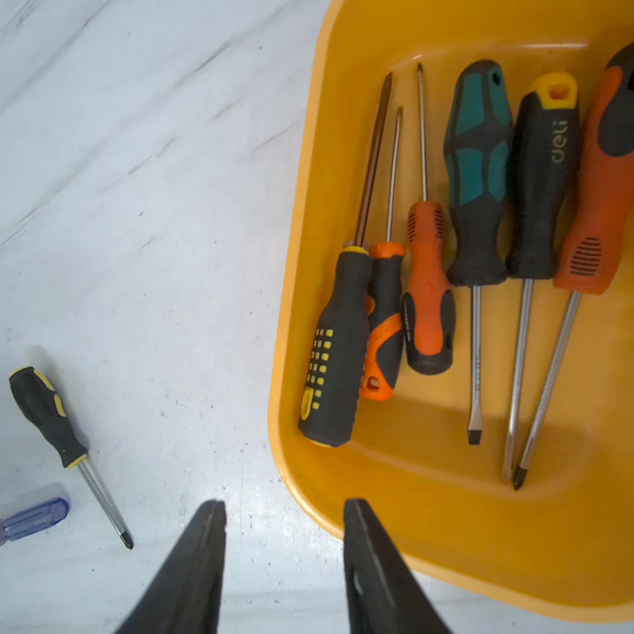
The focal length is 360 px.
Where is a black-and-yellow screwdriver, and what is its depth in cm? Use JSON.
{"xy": [334, 375], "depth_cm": 17.0}
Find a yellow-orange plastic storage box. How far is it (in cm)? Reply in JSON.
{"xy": [612, 535], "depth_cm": 14.4}
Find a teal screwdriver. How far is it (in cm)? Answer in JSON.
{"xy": [478, 133], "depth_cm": 16.4}
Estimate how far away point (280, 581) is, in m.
0.23
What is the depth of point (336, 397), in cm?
17.0
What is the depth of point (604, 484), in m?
0.17
